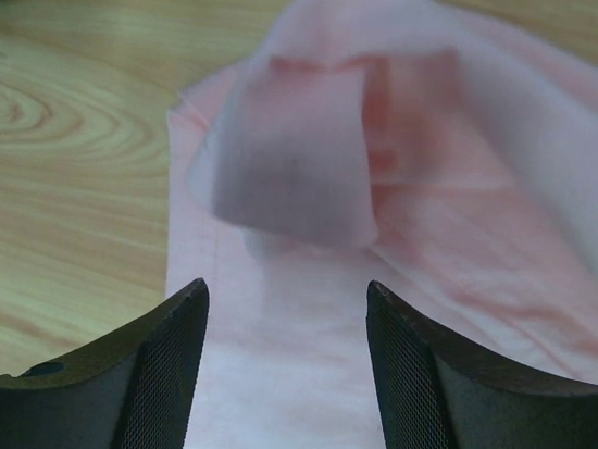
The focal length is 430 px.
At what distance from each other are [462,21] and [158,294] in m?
0.173

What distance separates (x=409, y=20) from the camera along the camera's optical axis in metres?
0.147

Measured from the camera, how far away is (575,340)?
0.543 feet

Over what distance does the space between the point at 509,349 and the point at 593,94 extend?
100mm

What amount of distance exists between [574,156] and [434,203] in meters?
0.049

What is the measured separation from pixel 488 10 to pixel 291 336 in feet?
0.490

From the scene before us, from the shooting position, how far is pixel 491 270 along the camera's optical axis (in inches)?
6.55

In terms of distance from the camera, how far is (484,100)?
0.152 m

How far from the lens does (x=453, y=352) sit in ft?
0.284

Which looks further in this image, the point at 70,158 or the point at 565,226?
the point at 70,158

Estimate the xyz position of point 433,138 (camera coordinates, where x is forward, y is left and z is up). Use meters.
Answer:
(0.160, -0.050, 0.032)

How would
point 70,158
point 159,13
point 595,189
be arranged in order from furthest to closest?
1. point 70,158
2. point 159,13
3. point 595,189

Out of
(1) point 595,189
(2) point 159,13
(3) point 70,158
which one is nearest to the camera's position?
(1) point 595,189

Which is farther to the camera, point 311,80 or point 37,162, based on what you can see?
point 37,162

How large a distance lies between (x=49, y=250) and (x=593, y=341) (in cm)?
25.2

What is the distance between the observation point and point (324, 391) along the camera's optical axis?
0.198 meters

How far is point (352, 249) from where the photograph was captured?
17.7cm

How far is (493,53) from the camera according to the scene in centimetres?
14.8

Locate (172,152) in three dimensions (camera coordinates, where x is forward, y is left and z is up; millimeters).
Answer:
(186, 56, 31)

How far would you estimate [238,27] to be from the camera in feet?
0.546

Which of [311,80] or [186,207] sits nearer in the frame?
[311,80]

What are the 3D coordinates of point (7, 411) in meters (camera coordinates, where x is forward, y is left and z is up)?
(0.044, 0.031, -0.020)
